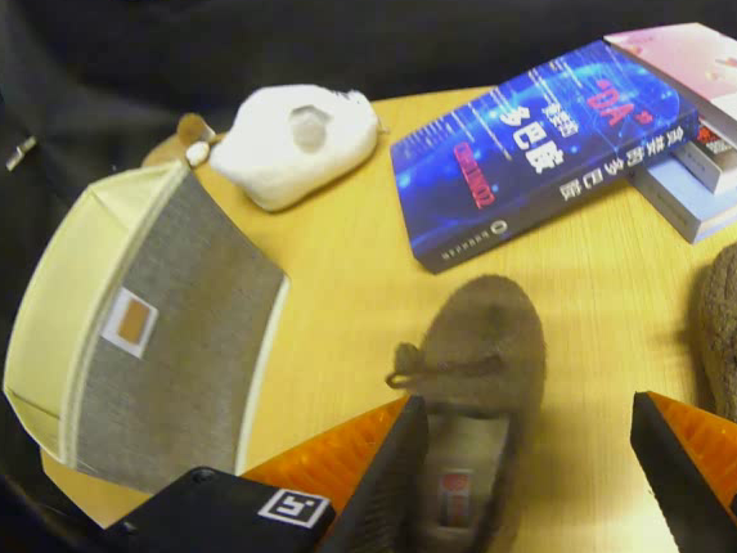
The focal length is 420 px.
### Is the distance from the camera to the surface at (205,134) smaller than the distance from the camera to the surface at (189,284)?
no

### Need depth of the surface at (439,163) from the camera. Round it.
37 cm

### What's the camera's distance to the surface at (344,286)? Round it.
40 cm

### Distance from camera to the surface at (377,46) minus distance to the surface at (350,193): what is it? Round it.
10 cm

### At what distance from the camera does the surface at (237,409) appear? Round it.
34 cm

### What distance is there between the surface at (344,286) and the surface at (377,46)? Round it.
45 cm

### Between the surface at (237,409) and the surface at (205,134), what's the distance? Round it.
57 cm

